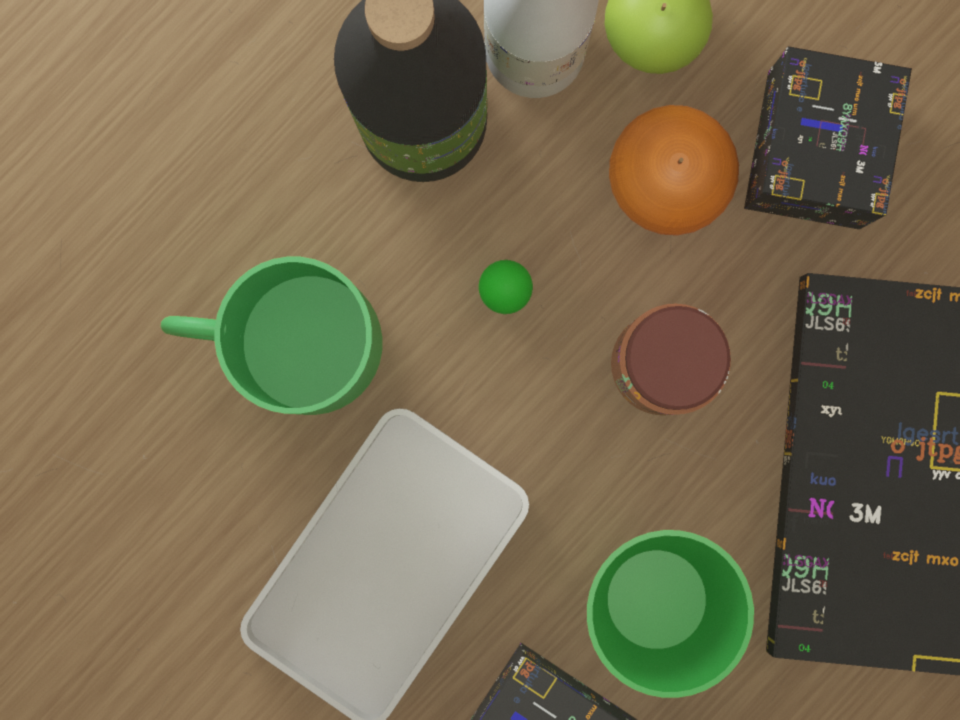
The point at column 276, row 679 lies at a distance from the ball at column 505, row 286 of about 11 inches.
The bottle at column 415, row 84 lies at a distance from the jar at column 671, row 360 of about 9 inches.
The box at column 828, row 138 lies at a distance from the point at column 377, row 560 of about 14 inches.
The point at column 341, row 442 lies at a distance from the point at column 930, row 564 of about 14 inches.
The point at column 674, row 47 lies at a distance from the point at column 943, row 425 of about 10 inches.
